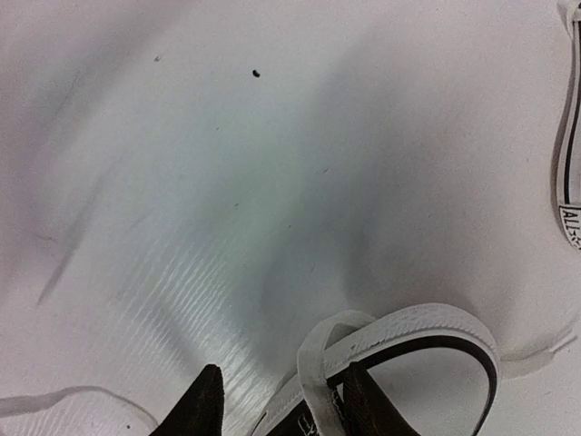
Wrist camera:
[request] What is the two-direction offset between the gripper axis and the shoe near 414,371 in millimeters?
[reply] right 48, down 12
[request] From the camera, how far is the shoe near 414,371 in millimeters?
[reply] 105
